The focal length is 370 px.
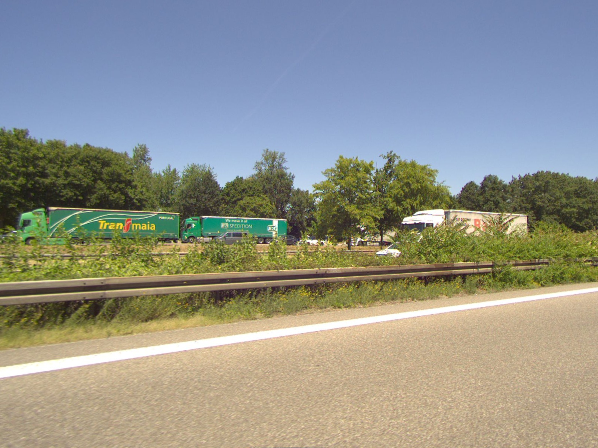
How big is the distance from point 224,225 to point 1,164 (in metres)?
28.8

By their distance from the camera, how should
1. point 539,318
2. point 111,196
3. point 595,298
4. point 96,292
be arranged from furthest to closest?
point 111,196 → point 595,298 → point 539,318 → point 96,292

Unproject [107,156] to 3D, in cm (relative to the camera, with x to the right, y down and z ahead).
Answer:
(-2754, -929, 5268)

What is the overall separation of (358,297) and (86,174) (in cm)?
5794

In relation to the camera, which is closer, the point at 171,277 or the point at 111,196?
the point at 171,277

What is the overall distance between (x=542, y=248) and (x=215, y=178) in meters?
73.2

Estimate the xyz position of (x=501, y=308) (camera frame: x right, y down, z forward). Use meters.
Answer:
(3.93, 1.57, 7.17)

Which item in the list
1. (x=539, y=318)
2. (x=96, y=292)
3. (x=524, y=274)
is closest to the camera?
(x=96, y=292)

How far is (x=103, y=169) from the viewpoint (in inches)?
2011

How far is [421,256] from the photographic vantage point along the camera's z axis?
9417 millimetres

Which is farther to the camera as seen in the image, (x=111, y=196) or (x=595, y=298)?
(x=111, y=196)

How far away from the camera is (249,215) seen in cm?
5838

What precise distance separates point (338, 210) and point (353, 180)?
3915mm

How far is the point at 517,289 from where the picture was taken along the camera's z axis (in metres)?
9.42

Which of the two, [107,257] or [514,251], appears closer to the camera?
[107,257]

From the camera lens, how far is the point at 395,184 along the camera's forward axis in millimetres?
40989

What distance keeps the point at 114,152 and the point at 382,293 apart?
2348 inches

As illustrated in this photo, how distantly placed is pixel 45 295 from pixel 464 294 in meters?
8.07

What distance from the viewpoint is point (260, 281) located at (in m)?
6.72

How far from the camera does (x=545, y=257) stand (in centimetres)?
1177

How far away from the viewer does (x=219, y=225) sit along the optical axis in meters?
56.4

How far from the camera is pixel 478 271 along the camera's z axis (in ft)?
34.4

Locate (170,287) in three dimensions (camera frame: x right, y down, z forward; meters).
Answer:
(-2.10, 0.99, 5.96)
